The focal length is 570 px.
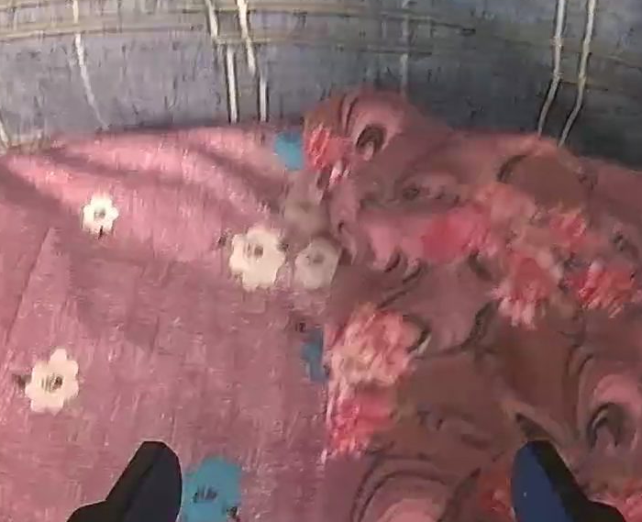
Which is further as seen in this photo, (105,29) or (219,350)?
(105,29)

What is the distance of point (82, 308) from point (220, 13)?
0.147 meters

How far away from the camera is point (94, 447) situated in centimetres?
17.6

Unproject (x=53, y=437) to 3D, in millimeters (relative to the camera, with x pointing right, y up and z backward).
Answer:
(-96, -60, -177)

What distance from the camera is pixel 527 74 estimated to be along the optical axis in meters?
0.261

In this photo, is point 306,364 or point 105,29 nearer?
point 306,364

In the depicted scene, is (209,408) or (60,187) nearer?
(209,408)

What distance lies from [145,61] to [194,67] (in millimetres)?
26

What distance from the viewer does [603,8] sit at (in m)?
0.235

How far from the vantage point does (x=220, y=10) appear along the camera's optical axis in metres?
0.245

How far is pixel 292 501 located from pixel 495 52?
0.723ft

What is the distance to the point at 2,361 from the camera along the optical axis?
19.0 cm

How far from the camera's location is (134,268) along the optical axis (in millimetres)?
213

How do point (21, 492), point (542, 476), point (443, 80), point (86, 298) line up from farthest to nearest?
point (443, 80) → point (86, 298) → point (21, 492) → point (542, 476)

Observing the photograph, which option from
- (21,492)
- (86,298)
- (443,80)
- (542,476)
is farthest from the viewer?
(443,80)

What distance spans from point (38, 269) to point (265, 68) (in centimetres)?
14.0

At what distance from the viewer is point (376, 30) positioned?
0.823ft

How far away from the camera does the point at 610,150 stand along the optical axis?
0.286 metres

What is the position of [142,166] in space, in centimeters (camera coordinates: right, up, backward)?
(-8.1, 4.4, -24.7)

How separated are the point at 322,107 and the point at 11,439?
0.191m

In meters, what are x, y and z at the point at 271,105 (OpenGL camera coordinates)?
(-0.025, 0.078, -0.276)

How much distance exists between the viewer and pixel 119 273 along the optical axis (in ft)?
0.694

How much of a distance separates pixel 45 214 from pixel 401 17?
7.24 inches
